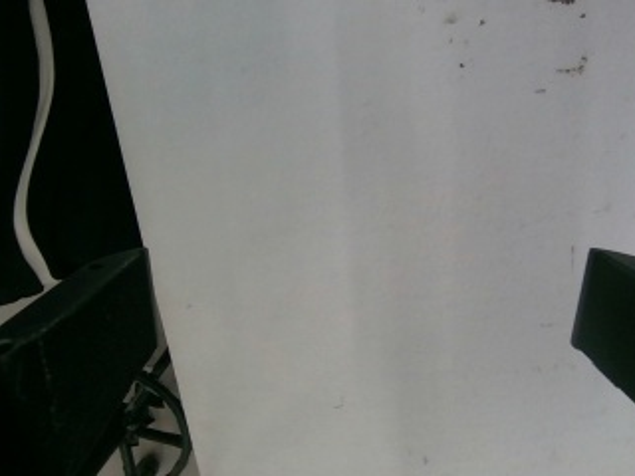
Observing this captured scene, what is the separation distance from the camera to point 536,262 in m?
0.23

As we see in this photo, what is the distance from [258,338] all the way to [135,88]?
156 mm

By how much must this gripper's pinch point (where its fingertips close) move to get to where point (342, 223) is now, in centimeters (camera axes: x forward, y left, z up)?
(12.5, -0.3, 1.5)

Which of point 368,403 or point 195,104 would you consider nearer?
point 195,104

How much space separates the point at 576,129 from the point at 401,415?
0.19 metres

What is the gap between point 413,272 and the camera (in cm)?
23.9

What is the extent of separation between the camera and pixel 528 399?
24.8 centimetres

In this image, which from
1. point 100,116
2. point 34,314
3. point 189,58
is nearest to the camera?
point 34,314

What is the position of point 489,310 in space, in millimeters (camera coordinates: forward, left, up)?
(239, -96, -40)

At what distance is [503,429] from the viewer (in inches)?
10.00

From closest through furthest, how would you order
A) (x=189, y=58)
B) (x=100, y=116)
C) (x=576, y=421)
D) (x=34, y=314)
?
(x=34, y=314) < (x=189, y=58) < (x=576, y=421) < (x=100, y=116)

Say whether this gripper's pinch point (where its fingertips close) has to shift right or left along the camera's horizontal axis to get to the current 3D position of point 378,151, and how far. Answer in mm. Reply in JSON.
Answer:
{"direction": "right", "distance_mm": 22}

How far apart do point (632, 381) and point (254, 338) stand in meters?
0.20

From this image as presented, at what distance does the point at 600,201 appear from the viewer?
0.22m

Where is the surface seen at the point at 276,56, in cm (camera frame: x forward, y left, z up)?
(22.1, 2.1, 9.3)

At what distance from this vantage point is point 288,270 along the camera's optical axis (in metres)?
0.25

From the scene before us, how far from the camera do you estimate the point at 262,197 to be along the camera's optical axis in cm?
23.8

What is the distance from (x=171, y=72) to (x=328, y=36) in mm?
85

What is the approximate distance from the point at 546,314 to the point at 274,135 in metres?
0.18

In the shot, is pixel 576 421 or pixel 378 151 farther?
pixel 576 421

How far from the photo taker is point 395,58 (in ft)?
0.71

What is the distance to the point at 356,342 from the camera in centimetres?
25.1

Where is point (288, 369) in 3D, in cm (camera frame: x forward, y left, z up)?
(26.0, 1.7, -7.9)

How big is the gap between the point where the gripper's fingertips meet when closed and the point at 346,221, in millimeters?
125

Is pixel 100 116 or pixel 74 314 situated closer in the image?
pixel 74 314

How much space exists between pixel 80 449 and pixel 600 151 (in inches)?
9.67

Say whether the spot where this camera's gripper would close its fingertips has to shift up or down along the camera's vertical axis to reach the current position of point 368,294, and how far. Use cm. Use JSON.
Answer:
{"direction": "down", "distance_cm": 2.6}
